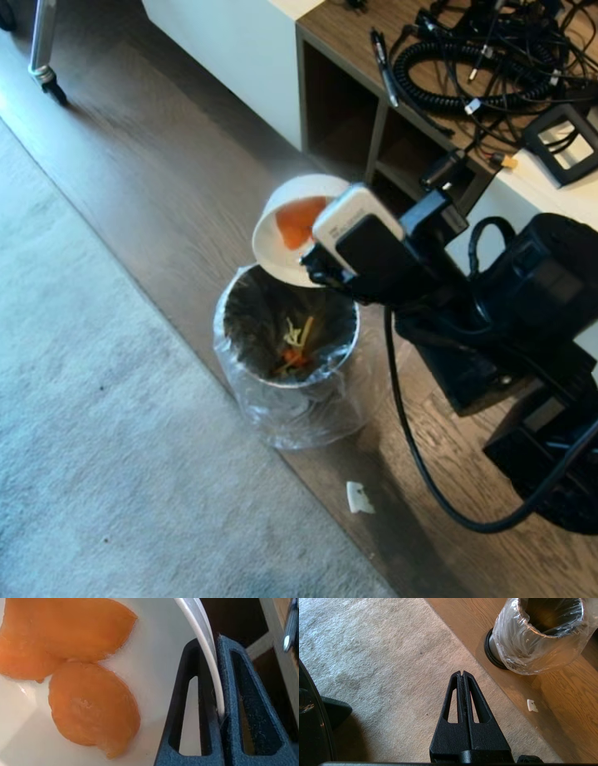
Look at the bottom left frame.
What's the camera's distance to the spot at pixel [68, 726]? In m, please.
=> 0.159 metres.
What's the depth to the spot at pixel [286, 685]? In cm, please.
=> 34.7 centimetres.
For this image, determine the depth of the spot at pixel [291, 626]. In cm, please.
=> 35.3 centimetres.
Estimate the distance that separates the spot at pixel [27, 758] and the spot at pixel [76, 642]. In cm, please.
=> 5.6 centimetres.
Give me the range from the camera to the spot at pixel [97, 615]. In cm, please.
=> 14.0 centimetres.
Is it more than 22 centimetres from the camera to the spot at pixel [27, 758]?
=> No.
